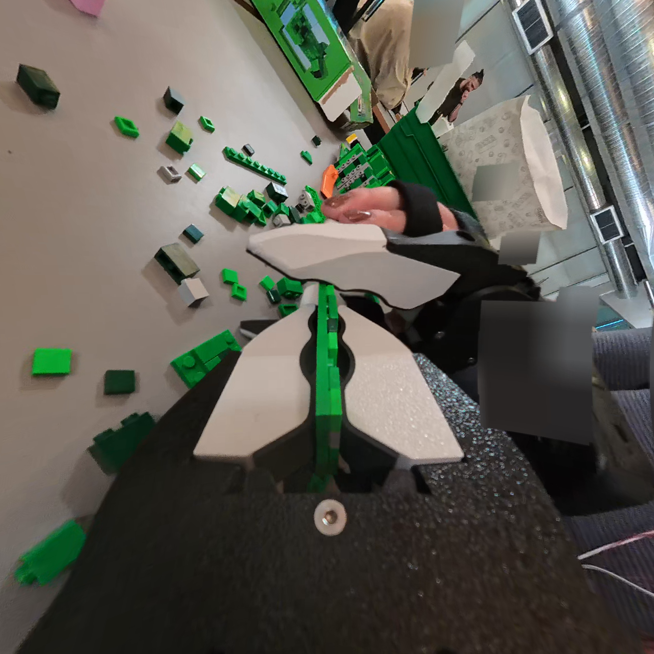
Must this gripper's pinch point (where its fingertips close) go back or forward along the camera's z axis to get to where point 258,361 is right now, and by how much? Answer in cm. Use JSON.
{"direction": "back", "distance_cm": 5.3}

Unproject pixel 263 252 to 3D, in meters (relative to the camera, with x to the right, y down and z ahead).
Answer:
(-0.025, -0.030, 0.110)

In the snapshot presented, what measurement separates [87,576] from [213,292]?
11.6cm

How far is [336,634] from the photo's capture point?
3.8 cm

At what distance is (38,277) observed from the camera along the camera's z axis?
0.09m

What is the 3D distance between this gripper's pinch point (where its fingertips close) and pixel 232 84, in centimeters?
26.1

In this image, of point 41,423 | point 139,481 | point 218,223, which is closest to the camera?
point 139,481

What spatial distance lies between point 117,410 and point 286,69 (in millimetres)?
522

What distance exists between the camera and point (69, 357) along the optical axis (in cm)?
8.6

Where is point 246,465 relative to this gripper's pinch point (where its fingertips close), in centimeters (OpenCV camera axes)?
(-1.8, 4.1, -8.2)

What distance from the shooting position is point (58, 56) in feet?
0.43

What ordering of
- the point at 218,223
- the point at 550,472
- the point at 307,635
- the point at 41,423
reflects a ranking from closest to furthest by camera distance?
the point at 307,635 → the point at 41,423 → the point at 550,472 → the point at 218,223

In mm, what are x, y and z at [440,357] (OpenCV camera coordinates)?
(69, 18, 166)

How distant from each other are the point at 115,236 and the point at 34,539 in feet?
0.34

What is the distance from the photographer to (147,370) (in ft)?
0.34

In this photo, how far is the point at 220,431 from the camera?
2.70 inches

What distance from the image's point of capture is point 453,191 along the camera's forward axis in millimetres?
493

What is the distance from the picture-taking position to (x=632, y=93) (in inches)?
129.45

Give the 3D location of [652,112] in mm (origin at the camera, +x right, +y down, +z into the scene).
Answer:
(3815, -2511, 3213)

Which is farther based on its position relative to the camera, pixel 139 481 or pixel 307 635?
pixel 139 481

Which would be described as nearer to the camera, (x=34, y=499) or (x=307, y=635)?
(x=307, y=635)

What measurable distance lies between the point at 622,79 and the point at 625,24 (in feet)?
1.81

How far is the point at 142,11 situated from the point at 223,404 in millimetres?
292

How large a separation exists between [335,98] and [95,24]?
1.218 feet

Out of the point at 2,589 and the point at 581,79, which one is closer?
the point at 2,589

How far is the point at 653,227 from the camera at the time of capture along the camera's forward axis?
396.0cm

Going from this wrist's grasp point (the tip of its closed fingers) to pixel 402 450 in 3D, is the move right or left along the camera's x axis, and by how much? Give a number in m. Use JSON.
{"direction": "right", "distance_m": 0.018}
